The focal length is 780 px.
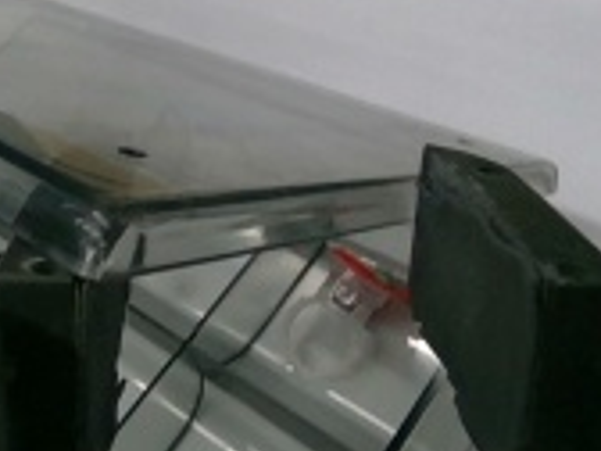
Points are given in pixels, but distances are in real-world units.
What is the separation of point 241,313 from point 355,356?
0.113ft

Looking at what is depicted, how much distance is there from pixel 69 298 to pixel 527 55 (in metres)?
0.211

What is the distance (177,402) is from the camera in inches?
8.26

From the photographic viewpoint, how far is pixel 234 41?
11.42 inches

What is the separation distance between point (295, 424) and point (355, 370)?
0.020 metres

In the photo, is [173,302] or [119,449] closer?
[119,449]

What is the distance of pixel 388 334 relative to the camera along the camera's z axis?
0.677ft

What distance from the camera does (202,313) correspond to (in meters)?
0.222

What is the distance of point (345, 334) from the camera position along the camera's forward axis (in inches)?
8.21

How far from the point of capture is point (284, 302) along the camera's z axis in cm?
21.8

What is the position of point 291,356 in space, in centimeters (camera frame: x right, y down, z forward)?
(-0.3, 3.4, 20.8)

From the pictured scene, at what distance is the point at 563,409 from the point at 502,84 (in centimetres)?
18.7

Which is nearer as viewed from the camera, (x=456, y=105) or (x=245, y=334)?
(x=245, y=334)

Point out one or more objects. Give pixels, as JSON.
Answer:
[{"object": "raised lid", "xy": [123, 137]}]

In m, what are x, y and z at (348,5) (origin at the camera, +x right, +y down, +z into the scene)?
(0.017, -0.081, 0.286)

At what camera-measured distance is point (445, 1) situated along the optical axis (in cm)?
27.4

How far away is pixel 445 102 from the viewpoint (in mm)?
248

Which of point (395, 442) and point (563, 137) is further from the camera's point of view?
point (563, 137)
